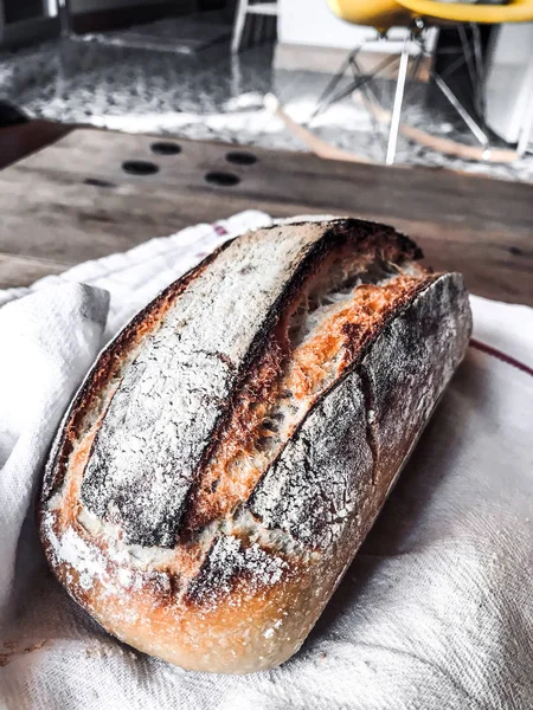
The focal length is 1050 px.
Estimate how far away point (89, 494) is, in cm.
61.8
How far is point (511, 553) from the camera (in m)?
0.68
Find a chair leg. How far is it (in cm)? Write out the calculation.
Pixel: (398, 102)
Edge pixels: (389, 165), (409, 34)
Size in the image = √((409 - 389)² + (165 - 34)²) = 133 px
Physical size ≈ 31.0 cm
Distance = focal length · physical size / size in the image = 1050 · 31.0 / 133 = 244.7 cm
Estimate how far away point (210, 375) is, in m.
0.64
